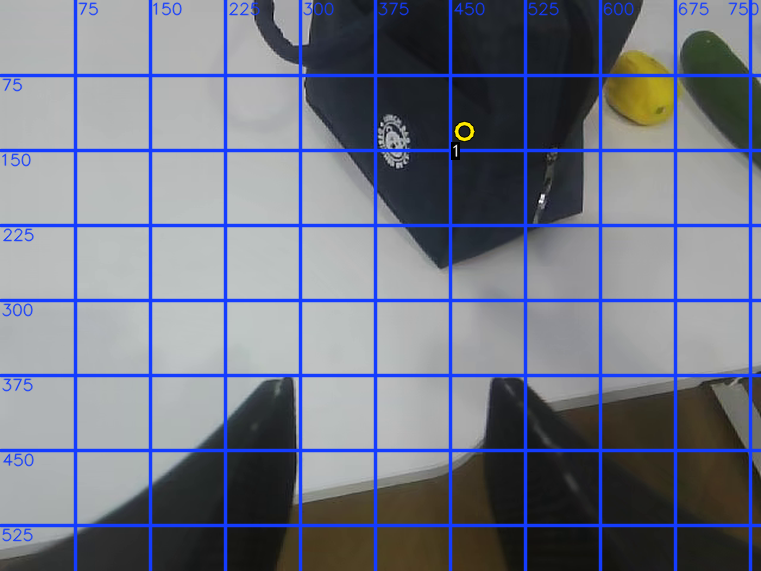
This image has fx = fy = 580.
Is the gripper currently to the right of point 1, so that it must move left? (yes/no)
No.
